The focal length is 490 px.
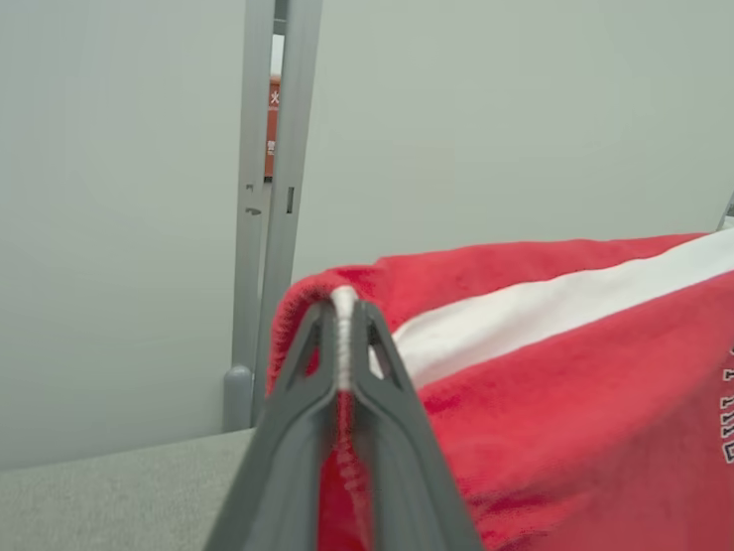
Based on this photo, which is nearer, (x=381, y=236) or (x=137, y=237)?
(x=137, y=237)

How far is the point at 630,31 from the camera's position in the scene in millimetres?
741

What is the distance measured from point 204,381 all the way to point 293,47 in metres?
0.455

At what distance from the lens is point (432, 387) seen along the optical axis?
0.129 m

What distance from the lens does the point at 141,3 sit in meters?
0.459

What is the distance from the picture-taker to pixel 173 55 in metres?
0.490

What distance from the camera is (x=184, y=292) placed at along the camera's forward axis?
0.602 meters

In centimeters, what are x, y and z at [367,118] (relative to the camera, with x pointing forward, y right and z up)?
(61.5, 0.0, 19.8)

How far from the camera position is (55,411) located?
0.589 m

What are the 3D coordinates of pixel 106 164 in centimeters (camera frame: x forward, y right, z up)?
(50.2, -28.2, 12.1)

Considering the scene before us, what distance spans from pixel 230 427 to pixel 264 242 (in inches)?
11.88

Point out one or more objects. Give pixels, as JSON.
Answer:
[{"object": "garment", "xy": [585, 427]}]

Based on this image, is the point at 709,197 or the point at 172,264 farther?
the point at 709,197

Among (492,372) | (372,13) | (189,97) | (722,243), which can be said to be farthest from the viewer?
(372,13)

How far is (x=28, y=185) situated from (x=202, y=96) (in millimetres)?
206

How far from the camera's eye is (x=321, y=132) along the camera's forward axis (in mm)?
597

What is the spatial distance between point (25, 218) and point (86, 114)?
131mm

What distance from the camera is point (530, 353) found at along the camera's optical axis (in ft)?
0.471
